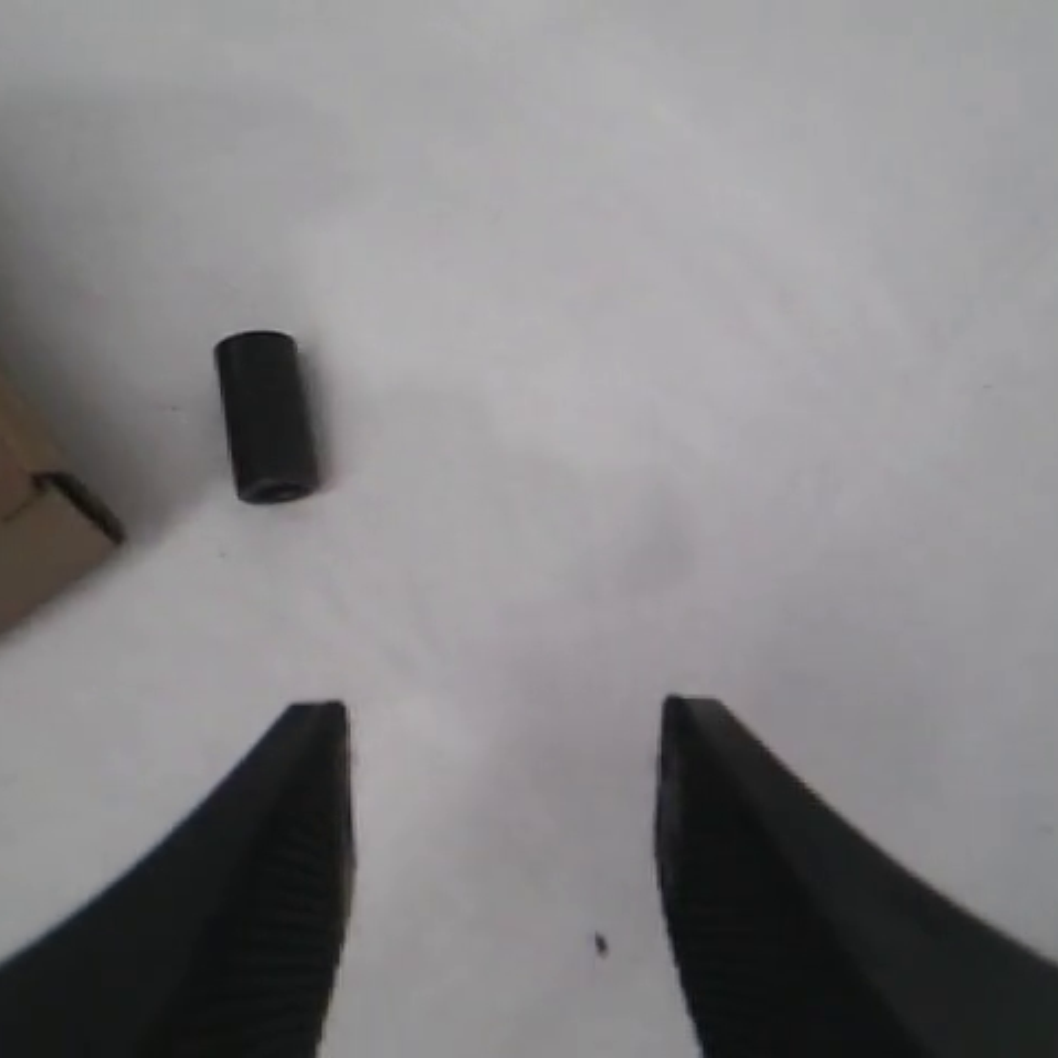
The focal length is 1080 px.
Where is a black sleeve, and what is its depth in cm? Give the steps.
Location: (265, 417)
Opposite edges: (257, 332), (281, 502)
Size in the image = sqrt((281 - 257)**2 + (502 - 332)**2) = 172 px
Physical size ~ 4.0 cm
Distance = focal length * physical size / size in the image = 1080 * 4.0 / 172 = 25.1 cm
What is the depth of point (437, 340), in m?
0.276
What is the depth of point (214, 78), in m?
0.287
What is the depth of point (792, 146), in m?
0.307
